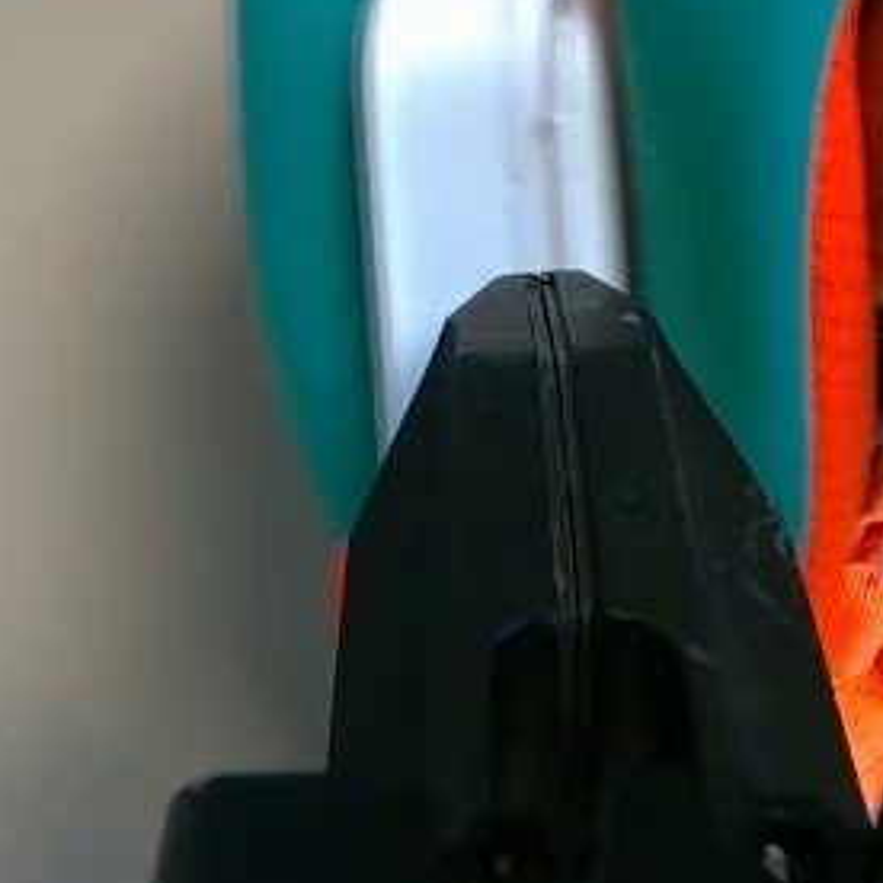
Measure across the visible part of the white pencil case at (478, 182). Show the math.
Real span ≈ 2.9 cm
Endpoints: (362, 191), (620, 172)
Apparent span = √((620 - 362)² + (191 - 172)²) = 259 px
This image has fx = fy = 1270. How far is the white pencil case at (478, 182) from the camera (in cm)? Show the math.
Distance from the camera = focal length · real span / apparent span = 1270 · 2.9 / 259 = 14.2 cm
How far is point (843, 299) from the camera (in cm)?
13.8
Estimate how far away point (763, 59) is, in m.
0.122
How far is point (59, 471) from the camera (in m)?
0.307
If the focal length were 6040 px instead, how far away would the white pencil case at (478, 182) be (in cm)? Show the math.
Distance from the camera = focal length · real span / apparent span = 6040 · 2.9 / 259 = 67.6 cm
